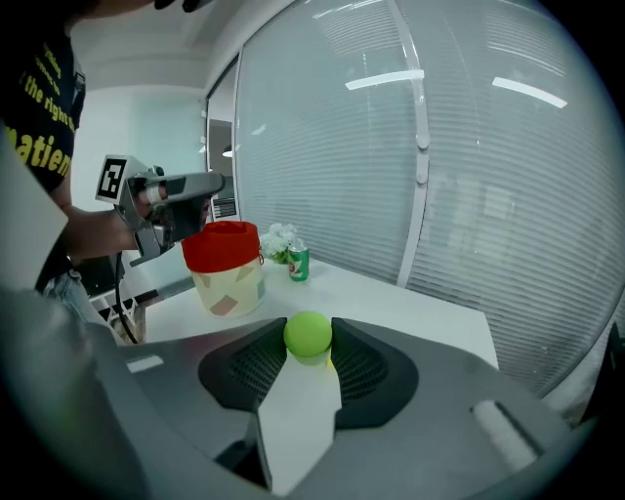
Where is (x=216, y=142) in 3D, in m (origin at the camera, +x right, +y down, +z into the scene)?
(-1.396, -1.517, 1.673)

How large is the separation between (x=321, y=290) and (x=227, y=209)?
7.441ft

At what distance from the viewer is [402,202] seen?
0.398 metres

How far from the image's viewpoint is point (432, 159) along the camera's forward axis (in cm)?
30.5

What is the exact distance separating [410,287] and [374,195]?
0.332 meters

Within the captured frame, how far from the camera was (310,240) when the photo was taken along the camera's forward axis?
0.679 metres

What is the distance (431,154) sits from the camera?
11.87 inches

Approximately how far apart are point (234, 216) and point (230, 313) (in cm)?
230.3

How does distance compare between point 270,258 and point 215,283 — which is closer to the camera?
point 215,283

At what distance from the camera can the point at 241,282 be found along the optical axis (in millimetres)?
299

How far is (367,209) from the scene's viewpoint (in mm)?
476

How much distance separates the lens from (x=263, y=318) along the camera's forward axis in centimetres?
31.6

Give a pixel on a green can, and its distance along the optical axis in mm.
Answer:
[299,264], 435 mm

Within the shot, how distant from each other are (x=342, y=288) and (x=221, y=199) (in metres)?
2.289

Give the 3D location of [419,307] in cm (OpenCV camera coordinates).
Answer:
(29.3, 16.8, 33.4)

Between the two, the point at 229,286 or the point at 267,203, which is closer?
the point at 229,286

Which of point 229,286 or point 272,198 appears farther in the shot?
point 272,198

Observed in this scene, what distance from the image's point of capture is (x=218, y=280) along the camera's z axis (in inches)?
10.58

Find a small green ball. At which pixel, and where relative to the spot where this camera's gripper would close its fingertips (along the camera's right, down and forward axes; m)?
(307,334), offset (0.004, 0.011, -0.009)
